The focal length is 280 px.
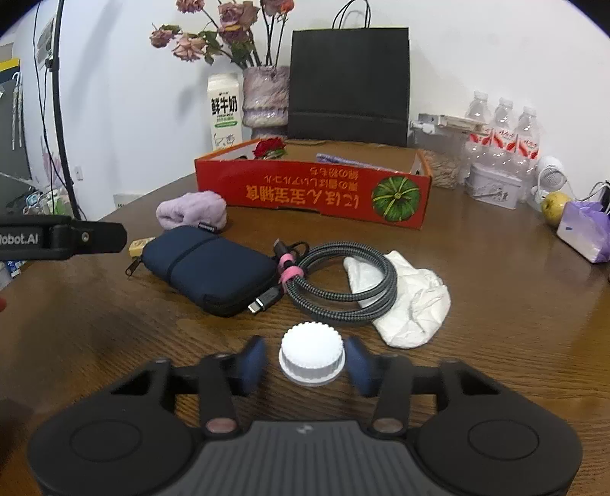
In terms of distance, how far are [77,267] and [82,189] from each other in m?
1.429

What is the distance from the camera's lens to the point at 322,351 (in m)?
0.137

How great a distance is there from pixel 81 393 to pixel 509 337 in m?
0.319

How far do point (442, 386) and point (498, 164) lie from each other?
610 millimetres

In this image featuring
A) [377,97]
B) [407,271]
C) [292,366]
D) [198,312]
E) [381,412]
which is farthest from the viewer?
[377,97]

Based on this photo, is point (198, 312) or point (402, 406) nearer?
point (402, 406)

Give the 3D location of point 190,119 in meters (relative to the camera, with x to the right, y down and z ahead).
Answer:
(-0.368, -0.492, 0.746)

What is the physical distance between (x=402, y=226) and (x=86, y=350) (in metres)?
0.356

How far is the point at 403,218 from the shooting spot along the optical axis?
1.075 feet

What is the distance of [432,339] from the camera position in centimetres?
18.2

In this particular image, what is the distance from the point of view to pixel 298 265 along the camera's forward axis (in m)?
0.232

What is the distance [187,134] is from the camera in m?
0.779

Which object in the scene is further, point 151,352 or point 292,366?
point 151,352

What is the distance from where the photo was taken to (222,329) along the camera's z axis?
192 mm

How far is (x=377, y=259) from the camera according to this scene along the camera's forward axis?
231 millimetres

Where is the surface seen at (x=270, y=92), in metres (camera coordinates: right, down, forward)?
(-0.077, -0.392, 0.518)

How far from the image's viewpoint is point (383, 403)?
65mm

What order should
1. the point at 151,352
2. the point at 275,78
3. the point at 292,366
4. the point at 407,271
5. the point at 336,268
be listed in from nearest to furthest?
the point at 292,366 < the point at 151,352 < the point at 407,271 < the point at 336,268 < the point at 275,78

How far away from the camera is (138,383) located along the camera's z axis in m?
0.071

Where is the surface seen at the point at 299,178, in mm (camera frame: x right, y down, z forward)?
(-9, -119, 340)

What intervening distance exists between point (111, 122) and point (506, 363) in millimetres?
1396

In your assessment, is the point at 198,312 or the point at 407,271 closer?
the point at 198,312

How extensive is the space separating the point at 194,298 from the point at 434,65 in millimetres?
656
